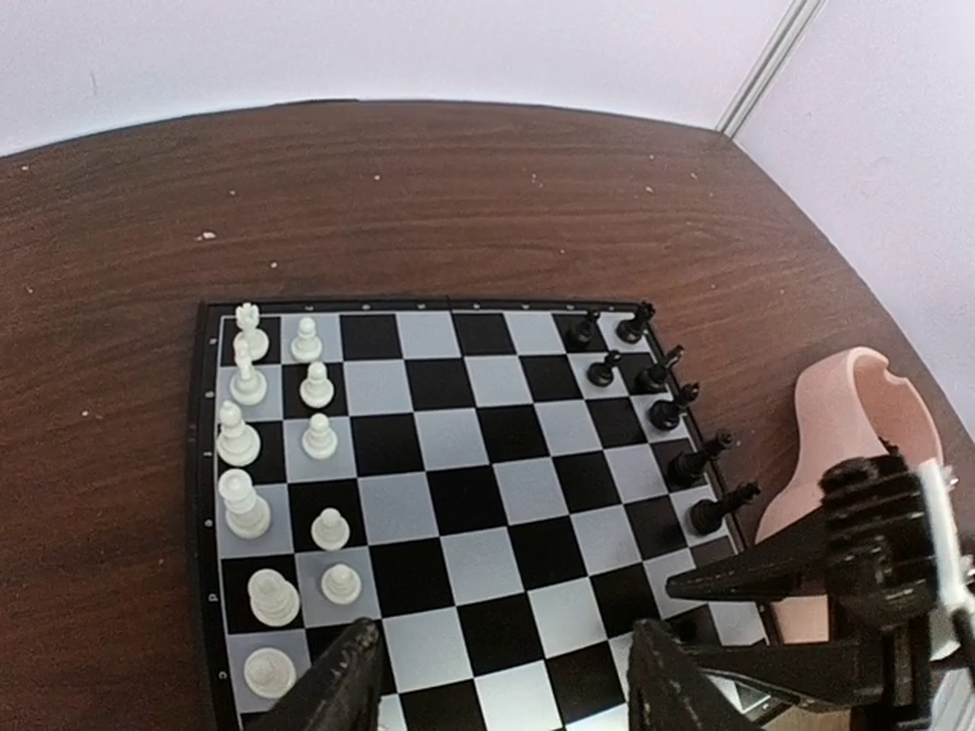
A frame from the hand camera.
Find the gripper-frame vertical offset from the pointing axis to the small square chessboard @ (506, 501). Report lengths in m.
down: 0.062
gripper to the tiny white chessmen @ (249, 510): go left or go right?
left
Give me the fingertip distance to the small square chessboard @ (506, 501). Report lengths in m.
0.142
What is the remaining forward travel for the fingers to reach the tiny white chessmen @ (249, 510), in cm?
7.3
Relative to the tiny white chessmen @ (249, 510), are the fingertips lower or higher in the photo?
lower
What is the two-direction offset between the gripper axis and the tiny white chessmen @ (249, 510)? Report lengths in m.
left: 0.097, down: 0.029
